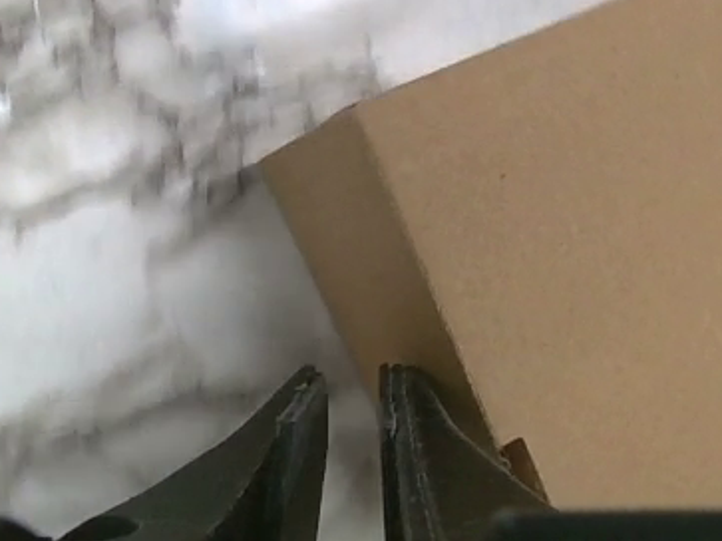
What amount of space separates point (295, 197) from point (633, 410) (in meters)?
0.08

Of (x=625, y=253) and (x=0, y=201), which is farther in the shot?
(x=0, y=201)

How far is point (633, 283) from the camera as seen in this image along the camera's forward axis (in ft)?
0.46

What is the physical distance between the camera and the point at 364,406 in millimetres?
187

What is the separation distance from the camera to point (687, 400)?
141mm

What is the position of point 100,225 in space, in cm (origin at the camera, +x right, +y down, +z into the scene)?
(-5.5, -0.9, 16.6)

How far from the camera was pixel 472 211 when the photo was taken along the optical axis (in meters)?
0.13

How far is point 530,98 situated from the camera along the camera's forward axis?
134 mm

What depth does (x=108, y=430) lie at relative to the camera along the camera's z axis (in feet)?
0.55

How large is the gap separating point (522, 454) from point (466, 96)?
0.06 meters

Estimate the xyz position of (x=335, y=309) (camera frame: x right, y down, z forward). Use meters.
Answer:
(-0.006, 0.009, 0.180)

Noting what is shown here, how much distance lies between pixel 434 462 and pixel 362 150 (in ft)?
0.19

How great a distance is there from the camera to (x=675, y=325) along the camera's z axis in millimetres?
141

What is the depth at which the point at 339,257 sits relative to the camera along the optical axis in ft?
0.53

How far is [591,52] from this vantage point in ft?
0.45

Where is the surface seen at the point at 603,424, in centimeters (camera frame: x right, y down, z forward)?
(4.3, 2.7, 13.6)

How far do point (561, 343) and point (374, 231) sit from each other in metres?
0.04

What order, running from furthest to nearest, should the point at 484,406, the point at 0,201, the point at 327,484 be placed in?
1. the point at 327,484
2. the point at 0,201
3. the point at 484,406

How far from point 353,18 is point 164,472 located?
0.11m

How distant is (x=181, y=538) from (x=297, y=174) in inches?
4.03

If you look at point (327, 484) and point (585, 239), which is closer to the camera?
point (585, 239)

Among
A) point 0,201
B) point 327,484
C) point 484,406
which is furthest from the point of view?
point 327,484

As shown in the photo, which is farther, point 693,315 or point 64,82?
point 64,82
